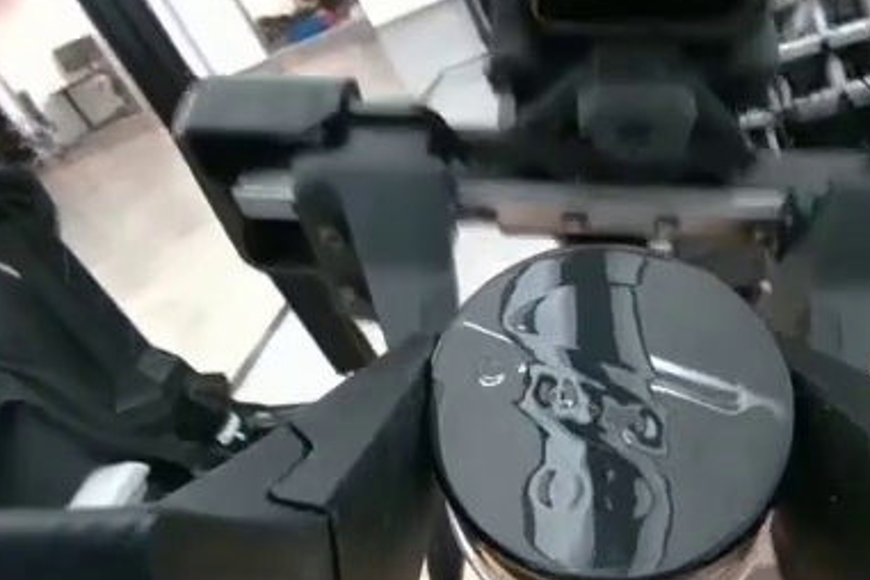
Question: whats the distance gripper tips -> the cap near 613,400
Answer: Distance is 23 mm.

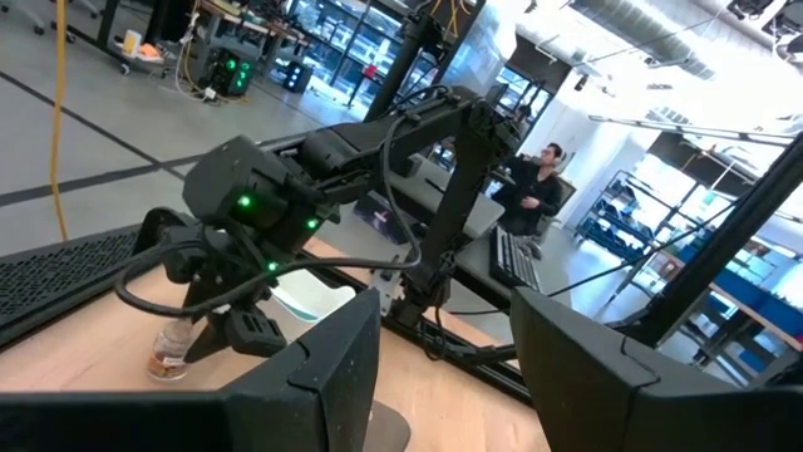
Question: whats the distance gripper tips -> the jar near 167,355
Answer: Distance is 403 mm.

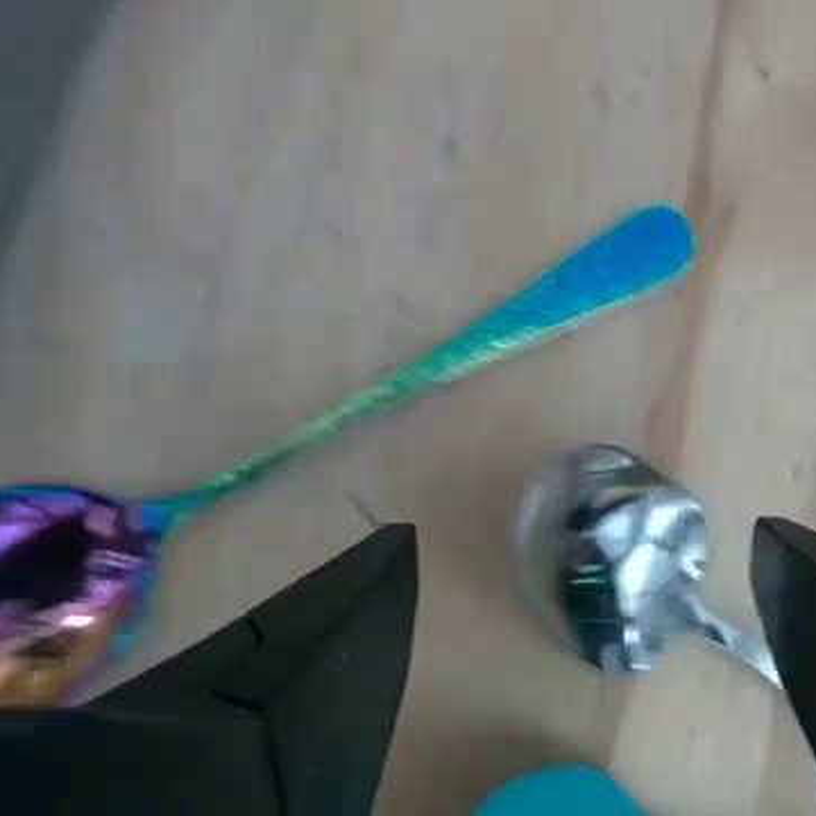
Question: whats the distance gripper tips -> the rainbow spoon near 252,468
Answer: Distance is 61 mm.

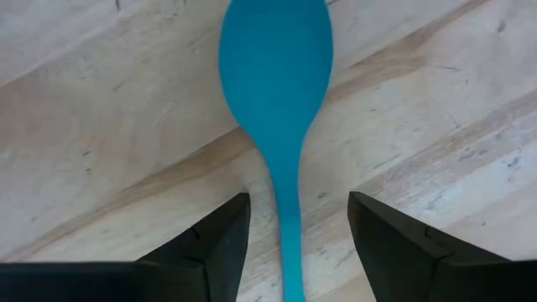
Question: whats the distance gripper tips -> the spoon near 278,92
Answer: Distance is 44 mm.

